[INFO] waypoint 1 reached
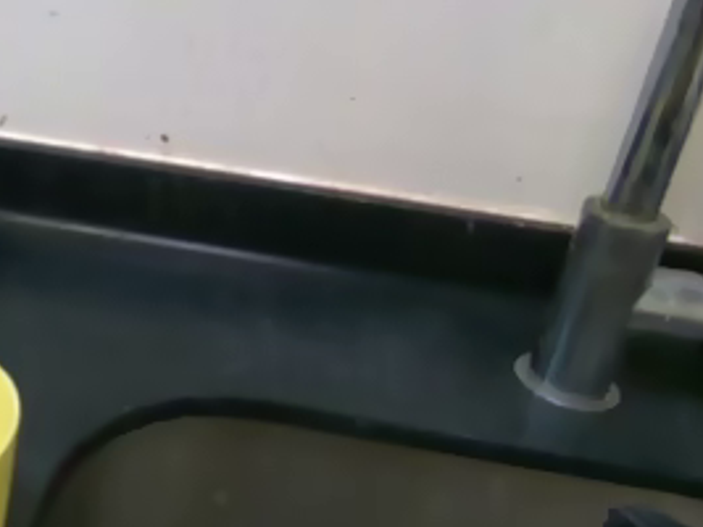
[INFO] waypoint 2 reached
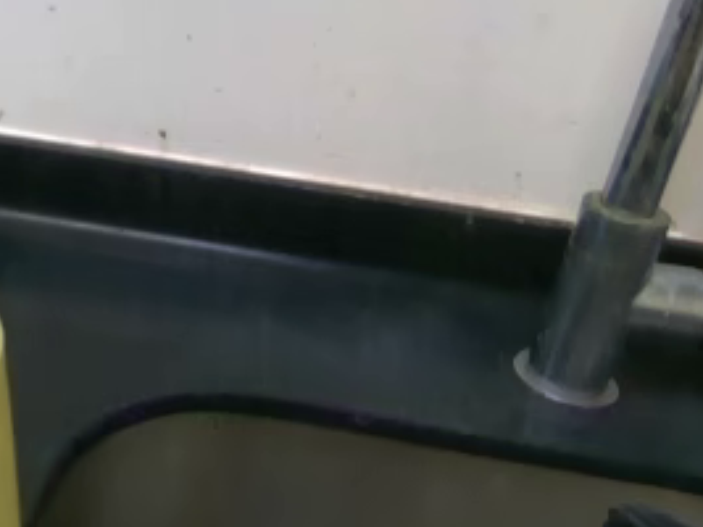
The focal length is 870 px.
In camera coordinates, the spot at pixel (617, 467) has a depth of 40.5cm.
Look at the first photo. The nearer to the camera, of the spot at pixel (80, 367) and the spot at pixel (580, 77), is the spot at pixel (80, 367).
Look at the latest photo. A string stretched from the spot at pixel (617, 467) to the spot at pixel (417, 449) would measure 8.6cm.
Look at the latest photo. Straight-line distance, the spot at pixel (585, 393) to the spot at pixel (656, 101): 13.9cm.
